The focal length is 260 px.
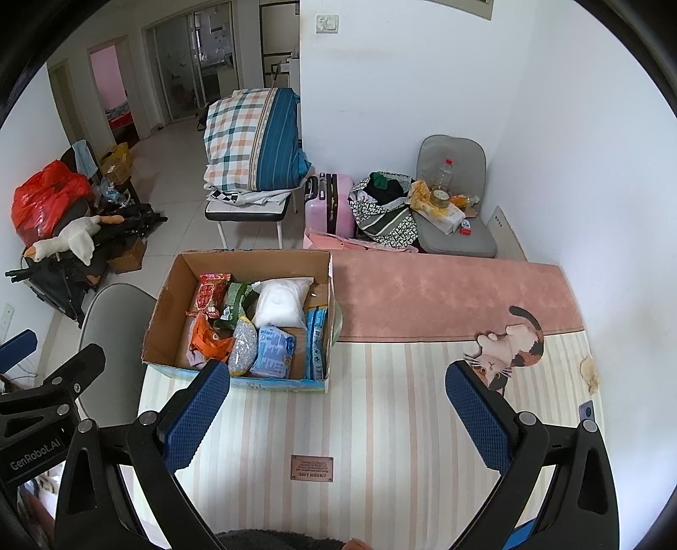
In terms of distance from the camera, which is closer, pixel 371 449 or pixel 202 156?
pixel 371 449

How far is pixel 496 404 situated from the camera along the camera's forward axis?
76mm

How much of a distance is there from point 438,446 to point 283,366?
33.4cm

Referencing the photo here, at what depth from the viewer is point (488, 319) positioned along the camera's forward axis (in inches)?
21.85

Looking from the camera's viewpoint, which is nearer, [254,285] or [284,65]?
[254,285]

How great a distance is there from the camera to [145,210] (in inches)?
60.49

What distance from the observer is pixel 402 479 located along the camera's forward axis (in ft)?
1.197

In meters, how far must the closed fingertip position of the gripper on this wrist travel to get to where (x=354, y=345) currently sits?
0.396

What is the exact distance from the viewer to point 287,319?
1.598 feet

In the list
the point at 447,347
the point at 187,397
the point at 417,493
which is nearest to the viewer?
the point at 187,397

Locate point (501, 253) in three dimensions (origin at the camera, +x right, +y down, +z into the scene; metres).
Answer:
(0.786, -0.153, 1.060)

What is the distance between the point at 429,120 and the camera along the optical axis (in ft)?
3.254

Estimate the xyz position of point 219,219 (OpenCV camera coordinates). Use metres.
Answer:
(-0.590, -0.337, 1.202)

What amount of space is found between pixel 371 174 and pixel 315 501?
4.371ft

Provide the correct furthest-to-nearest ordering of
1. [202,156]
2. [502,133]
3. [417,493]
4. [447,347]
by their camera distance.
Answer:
1. [202,156]
2. [502,133]
3. [447,347]
4. [417,493]

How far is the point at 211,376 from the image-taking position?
96 mm

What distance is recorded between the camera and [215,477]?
0.348 metres

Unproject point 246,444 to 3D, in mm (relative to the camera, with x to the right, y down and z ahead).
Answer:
(-165, 291, 394)

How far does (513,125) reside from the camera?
2.718 feet

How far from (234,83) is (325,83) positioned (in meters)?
3.338

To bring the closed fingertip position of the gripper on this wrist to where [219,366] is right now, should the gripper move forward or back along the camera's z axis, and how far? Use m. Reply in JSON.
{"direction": "back", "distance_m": 0.025}

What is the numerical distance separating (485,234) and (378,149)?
685mm

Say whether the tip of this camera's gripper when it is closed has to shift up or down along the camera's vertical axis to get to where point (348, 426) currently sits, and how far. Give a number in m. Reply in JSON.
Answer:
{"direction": "down", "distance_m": 0.218}

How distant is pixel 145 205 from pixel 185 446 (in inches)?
84.91

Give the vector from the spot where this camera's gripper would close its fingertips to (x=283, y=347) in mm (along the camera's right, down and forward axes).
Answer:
(-98, 77, 339)

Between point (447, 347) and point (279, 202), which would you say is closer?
point (447, 347)

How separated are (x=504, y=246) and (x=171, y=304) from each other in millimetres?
1292
